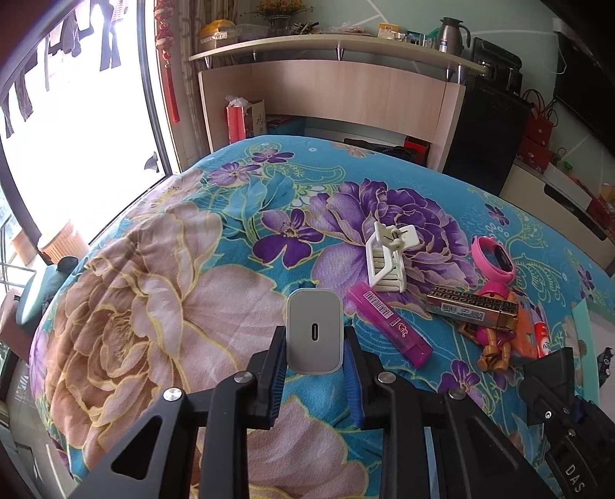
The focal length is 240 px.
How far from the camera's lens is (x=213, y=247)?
207mm

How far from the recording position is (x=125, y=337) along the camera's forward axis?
0.474 feet

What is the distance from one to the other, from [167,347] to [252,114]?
1276 millimetres

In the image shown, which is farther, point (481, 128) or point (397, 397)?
point (481, 128)

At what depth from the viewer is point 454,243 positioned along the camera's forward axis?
233 mm

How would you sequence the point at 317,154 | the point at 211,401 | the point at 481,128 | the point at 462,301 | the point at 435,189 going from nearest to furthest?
the point at 211,401 → the point at 462,301 → the point at 435,189 → the point at 317,154 → the point at 481,128

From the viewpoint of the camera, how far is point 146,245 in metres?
0.198

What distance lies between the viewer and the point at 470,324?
0.160 metres

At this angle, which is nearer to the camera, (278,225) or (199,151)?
(278,225)

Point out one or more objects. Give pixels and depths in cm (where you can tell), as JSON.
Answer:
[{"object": "flowered bedspread", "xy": [192, 269], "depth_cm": 19.0}, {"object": "large window", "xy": [81, 127]}, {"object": "floral bed cover", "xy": [154, 307], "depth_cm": 16.4}, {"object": "clothes", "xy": [65, 38]}, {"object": "shelf", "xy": [334, 44]}, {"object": "black cabinet", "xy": [484, 131], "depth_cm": 75.7}]

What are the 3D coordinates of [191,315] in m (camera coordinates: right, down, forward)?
(-0.094, 0.035, 0.165)

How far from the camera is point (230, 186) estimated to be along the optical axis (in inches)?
10.93

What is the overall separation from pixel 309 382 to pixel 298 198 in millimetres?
200

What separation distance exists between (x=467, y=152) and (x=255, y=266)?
1.230m

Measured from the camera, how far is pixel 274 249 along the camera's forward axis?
21.4 cm

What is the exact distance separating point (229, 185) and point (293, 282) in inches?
6.87

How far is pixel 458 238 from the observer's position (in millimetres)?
238

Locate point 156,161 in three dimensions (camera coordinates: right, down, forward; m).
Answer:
(-1.142, -0.801, 1.318)
